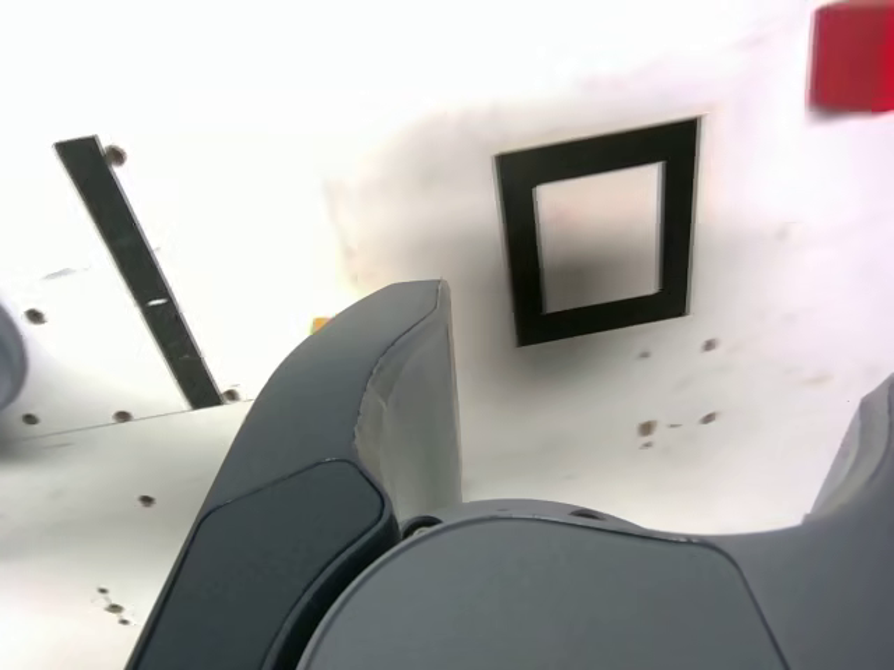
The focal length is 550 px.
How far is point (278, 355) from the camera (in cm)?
29.7
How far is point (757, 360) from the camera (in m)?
0.32
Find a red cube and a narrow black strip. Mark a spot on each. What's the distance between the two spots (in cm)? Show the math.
Red cube: pixel (852, 80), depth ≈ 24.2 cm
Narrow black strip: pixel (81, 157), depth ≈ 24.0 cm
Offset across the image ≈ 34.5 cm
Depth offset = 24.2 - 24.0 = 0.2 cm
Distance = √(offset across the image² + depth offset²) = √(34.5² + 0.2²) = 34.5 cm
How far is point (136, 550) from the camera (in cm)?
36.4
